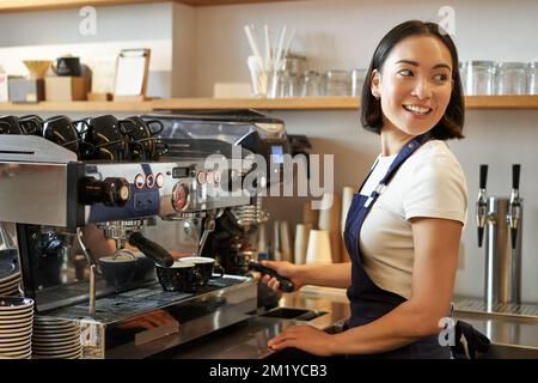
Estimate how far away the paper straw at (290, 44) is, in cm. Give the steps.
Opposite edges: (295, 29), (284, 56)
Real size ≈ 11.3 cm
Size in pixels = √((295 − 284)² + (56 − 29)²) = 29 px
Focal length ≈ 860 px
Distance = focal length × real size / size in pixels = 860 × 11.3 / 29 = 335.1 cm
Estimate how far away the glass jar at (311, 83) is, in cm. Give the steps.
Opposite edges: (311, 70), (311, 96)
Real size ≈ 9.3 cm
Size in pixels = 96 − 70 = 26 px
Distance = focal length × real size / size in pixels = 860 × 9.3 / 26 = 307.6 cm
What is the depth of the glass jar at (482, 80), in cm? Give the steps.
Opposite edges: (480, 60), (480, 95)
Real size ≈ 11.6 cm
Size in pixels = 95 − 60 = 35 px
Distance = focal length × real size / size in pixels = 860 × 11.6 / 35 = 285.0 cm
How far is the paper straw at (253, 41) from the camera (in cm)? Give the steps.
Opposite edges: (246, 24), (260, 63)
Real size ≈ 15.9 cm
Size in pixels = √((260 − 246)² + (63 − 24)²) = 41 px
Distance = focal length × real size / size in pixels = 860 × 15.9 / 41 = 333.5 cm
